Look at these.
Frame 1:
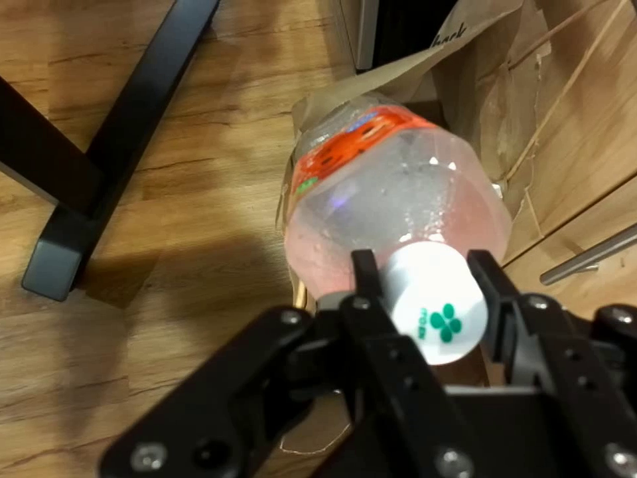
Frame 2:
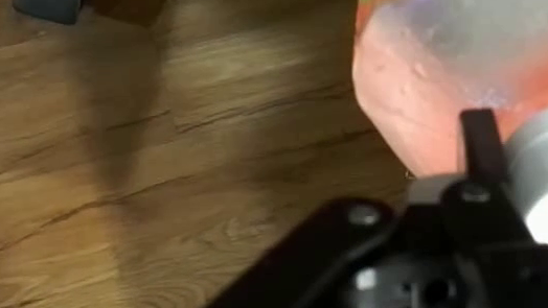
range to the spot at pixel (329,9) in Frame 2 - 101.8 cm
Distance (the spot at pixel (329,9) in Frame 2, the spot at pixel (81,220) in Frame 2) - 42.8 cm
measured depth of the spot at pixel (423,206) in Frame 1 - 17.5 cm
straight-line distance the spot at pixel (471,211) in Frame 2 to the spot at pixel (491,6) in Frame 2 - 7.3 cm
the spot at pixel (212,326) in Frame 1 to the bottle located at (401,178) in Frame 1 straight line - 71.7 cm
